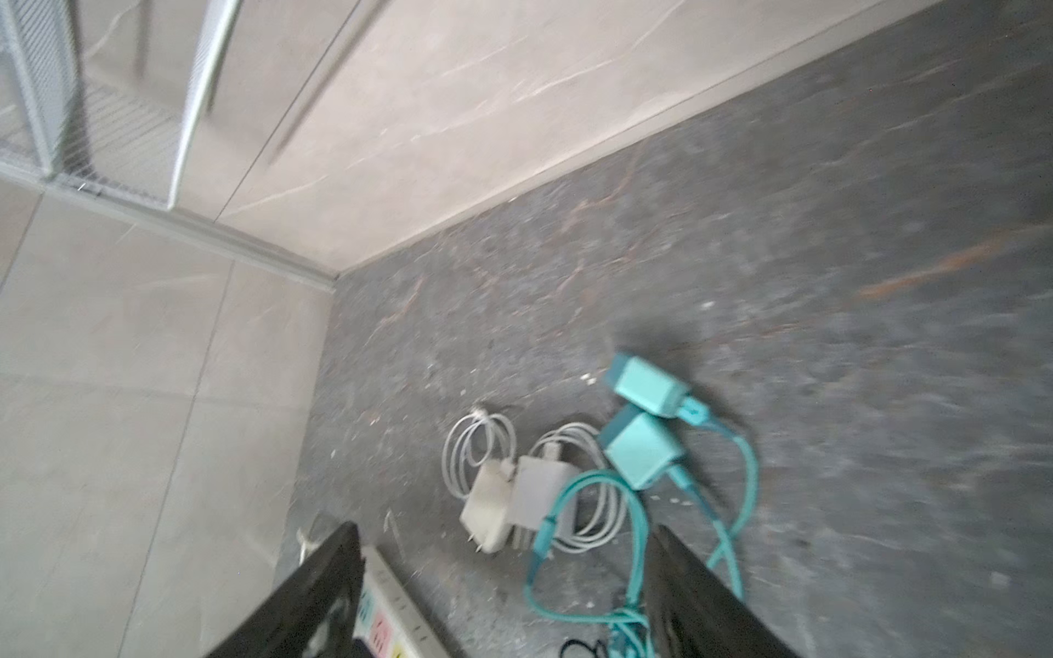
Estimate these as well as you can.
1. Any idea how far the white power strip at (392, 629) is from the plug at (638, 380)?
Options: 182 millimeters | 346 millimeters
346 millimeters
